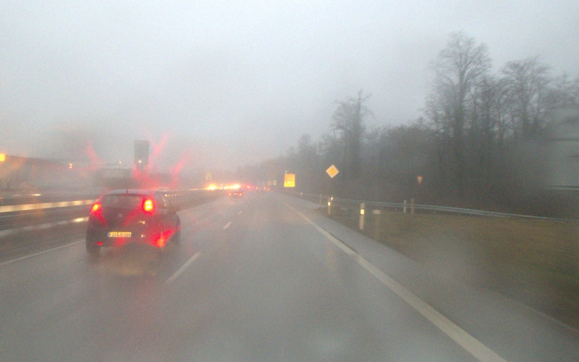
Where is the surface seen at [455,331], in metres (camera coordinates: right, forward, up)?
(1.83, 5.99, -1.58)

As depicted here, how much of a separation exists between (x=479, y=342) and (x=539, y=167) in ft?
18.4

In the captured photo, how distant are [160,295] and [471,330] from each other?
4.14m

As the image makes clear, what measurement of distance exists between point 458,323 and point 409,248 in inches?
294

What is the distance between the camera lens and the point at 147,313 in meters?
6.54

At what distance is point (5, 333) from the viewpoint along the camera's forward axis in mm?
5602

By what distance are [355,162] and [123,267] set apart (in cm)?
2395

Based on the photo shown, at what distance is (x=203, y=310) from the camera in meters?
6.85

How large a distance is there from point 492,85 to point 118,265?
785cm

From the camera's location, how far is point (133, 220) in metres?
10.6

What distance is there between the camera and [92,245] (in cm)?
1036

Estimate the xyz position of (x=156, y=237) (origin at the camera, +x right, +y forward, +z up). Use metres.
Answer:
(-2.63, 10.69, -1.07)

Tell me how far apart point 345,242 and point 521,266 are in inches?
882

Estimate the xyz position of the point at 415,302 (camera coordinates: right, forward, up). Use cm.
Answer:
(175, 754, -160)

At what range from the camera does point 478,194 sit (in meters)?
10.5

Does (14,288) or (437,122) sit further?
(437,122)

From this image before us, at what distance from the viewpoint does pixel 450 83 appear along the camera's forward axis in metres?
10.6

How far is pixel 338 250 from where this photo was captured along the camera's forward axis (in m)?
33.1

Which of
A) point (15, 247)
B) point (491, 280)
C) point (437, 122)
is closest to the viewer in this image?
point (491, 280)

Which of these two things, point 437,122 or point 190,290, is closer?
point 190,290

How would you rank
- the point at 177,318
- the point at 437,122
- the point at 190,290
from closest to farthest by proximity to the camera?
the point at 177,318, the point at 190,290, the point at 437,122

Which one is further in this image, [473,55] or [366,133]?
[366,133]

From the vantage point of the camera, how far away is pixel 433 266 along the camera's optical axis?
1118cm
